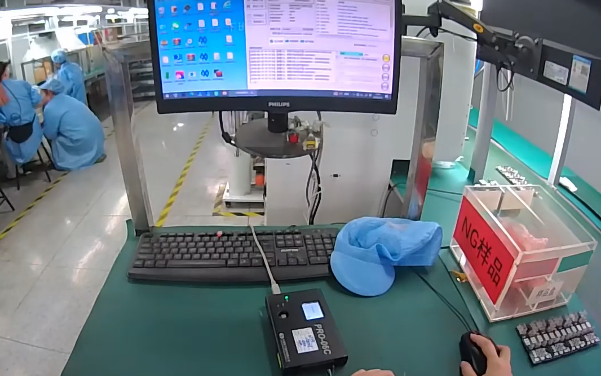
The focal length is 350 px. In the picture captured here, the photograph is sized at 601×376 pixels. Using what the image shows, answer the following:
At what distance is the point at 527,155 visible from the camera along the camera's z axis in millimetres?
1368

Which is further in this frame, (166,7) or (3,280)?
(3,280)

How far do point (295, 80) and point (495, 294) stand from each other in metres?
0.538

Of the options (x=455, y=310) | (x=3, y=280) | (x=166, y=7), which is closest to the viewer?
(x=166, y=7)

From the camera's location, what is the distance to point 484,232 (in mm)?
635

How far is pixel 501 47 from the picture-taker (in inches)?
27.60

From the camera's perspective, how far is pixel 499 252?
57.2 centimetres

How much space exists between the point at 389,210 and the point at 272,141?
650 millimetres

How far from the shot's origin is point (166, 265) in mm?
629

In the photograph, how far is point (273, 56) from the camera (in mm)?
557

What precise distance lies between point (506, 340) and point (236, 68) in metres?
0.688

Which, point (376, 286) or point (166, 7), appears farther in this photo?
point (376, 286)

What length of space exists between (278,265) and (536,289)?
532 millimetres

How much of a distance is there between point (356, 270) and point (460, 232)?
0.941 feet

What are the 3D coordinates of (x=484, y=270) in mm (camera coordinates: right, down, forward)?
(383, 158, 624)

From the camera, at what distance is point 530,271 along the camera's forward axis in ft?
2.053

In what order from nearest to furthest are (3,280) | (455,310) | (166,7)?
1. (166,7)
2. (455,310)
3. (3,280)

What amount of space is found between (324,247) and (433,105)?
0.375 m

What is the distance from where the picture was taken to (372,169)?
1.096 metres

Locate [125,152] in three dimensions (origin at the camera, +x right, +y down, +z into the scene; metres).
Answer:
(-0.363, -0.078, 0.663)

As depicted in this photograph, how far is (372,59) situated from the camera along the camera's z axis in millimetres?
574

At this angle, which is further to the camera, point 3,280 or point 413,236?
point 3,280

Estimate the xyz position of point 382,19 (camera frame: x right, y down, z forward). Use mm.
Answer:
(153, -286, 541)
